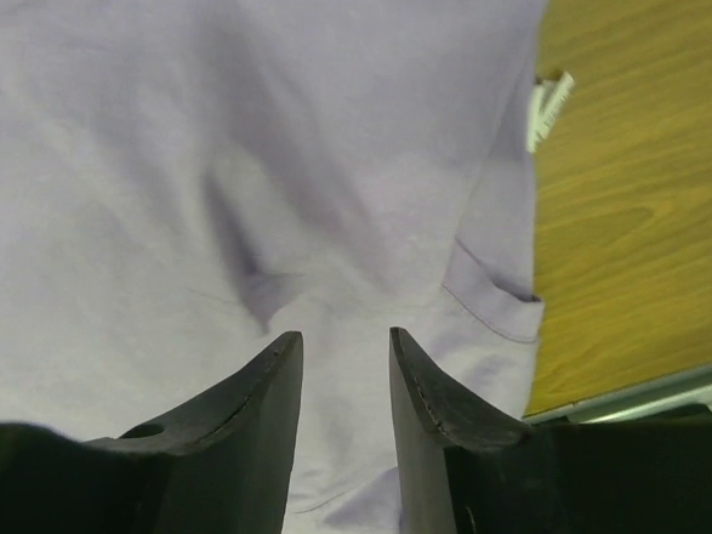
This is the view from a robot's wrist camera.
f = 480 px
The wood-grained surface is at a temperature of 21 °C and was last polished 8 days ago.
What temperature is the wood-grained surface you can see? The wood-grained surface is at 21 °C.
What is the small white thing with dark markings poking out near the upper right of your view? It looks like a garment's label or tag.
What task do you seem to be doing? Handling or folding a garment
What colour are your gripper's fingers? My gripper's fingers are black.
The white label at 550,106 is how far from the camera (cm)? Leave out the unit. 20.2
Estimate depth: the point at 508,426. I need it in cm. Leave out the unit. 7.4
is the point at 632,1 nearer to camera compared to the point at 619,291 Yep
